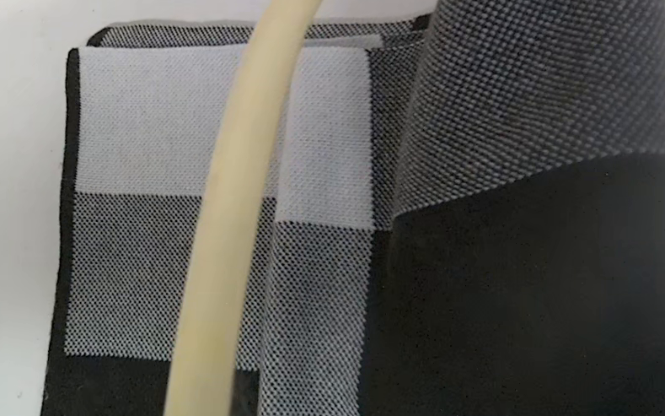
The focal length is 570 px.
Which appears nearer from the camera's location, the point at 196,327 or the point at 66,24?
the point at 196,327

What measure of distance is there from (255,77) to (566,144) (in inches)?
4.28

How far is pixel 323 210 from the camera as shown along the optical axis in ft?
0.858

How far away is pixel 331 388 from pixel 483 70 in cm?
13.2

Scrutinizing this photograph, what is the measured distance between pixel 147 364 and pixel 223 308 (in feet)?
0.622

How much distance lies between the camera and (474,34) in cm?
18.9

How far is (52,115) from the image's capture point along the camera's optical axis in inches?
11.56

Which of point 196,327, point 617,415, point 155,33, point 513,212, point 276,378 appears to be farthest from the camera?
point 155,33

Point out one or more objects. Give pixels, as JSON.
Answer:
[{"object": "hanger", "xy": [227, 198]}]

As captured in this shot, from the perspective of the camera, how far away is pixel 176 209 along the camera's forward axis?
0.267 metres

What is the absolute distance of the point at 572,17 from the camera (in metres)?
0.178

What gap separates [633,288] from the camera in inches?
6.60

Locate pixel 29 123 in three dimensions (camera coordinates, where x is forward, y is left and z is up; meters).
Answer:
(0.293, 0.174, 0.045)

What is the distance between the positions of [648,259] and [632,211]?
0.038 feet

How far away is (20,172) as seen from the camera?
11.32 inches

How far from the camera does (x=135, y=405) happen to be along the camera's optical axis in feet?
0.826

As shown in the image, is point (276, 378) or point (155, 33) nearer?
point (276, 378)

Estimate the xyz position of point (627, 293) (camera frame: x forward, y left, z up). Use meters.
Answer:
(0.168, -0.070, -0.019)
